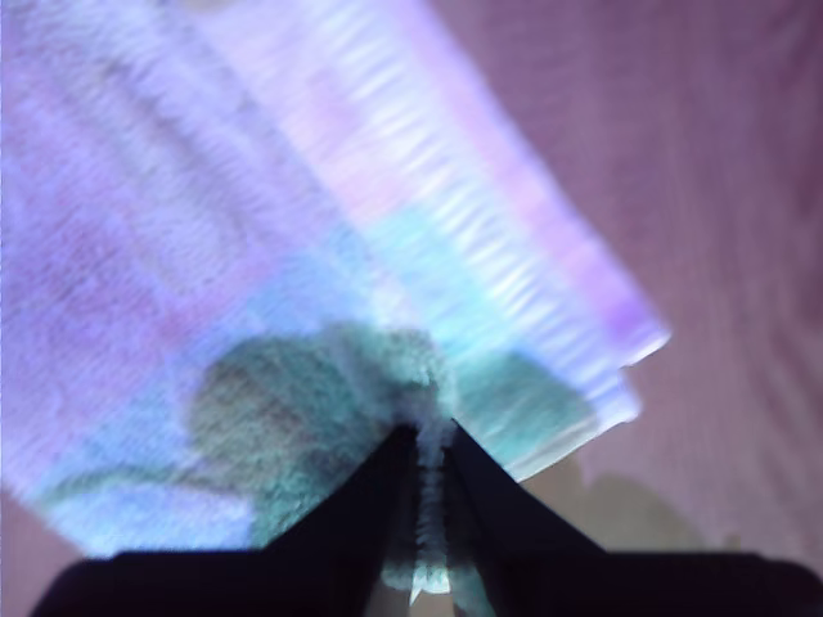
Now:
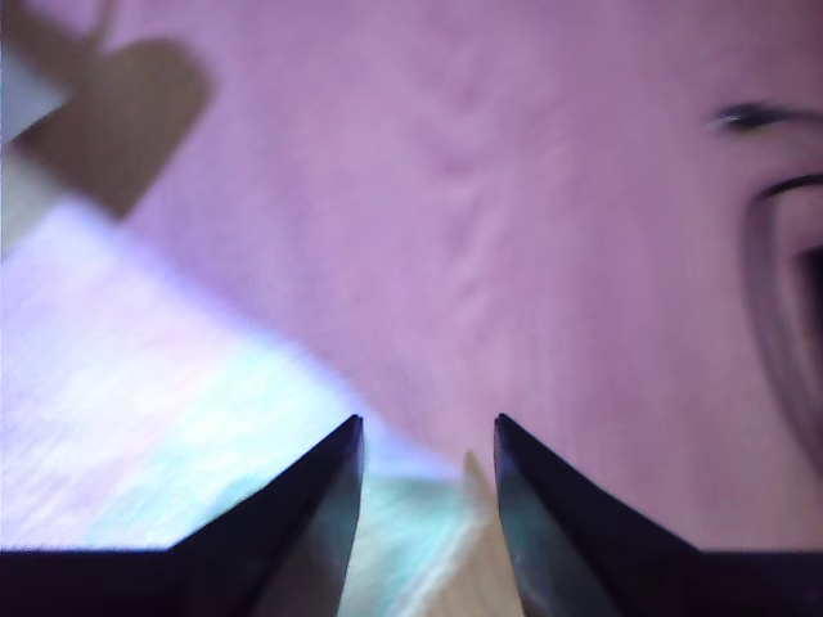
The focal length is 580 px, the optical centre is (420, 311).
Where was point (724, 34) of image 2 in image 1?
out of view
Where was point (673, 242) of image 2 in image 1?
out of view
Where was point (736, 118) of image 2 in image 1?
out of view
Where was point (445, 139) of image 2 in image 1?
out of view
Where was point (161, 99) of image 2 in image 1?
out of view
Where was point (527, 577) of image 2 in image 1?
on the gripper
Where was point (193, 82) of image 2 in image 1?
out of view
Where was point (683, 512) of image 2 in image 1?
out of view
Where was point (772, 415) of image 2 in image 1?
out of view
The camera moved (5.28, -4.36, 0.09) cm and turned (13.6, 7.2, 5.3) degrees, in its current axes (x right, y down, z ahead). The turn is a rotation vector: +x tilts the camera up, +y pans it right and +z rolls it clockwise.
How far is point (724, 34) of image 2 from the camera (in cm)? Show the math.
Match in image 1: out of view, so can't triangulate
Depth by eye: about 28.2 cm
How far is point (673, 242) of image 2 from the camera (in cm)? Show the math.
Match in image 1: out of view, so can't triangulate
Depth by eye: about 24.4 cm
